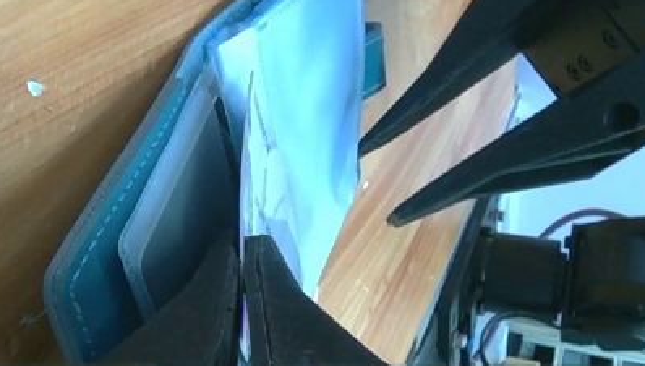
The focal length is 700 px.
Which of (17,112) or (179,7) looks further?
(179,7)

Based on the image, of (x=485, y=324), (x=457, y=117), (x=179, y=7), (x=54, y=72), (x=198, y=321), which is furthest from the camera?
(x=485, y=324)

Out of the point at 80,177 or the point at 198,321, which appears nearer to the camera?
the point at 198,321

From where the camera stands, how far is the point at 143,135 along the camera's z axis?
0.13 m

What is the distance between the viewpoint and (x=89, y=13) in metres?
0.12

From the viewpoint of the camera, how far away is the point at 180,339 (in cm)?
8.7

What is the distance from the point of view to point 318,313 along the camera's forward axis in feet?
0.33

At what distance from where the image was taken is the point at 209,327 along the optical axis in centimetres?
9.2

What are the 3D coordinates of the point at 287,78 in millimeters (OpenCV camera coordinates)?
(-9, -27, 178)

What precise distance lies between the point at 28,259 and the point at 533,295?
1.516 ft

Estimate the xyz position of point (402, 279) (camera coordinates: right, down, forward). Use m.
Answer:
(0.041, 0.050, 0.375)

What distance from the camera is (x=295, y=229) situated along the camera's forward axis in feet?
0.62

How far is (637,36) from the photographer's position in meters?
0.21

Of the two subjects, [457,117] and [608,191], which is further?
[608,191]

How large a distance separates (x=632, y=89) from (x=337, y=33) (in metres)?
0.08

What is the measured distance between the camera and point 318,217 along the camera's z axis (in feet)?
0.68

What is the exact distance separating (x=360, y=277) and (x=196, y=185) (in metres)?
0.17

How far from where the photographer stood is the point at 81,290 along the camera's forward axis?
0.12m

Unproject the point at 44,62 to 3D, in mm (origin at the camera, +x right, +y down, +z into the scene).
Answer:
(-47, -20, 114)

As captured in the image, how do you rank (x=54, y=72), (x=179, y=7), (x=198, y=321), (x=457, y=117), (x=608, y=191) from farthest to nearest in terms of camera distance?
(x=608, y=191)
(x=457, y=117)
(x=179, y=7)
(x=54, y=72)
(x=198, y=321)

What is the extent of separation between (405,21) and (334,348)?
10.24 inches

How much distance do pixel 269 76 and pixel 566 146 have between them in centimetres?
9.3

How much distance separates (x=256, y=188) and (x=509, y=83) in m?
0.58
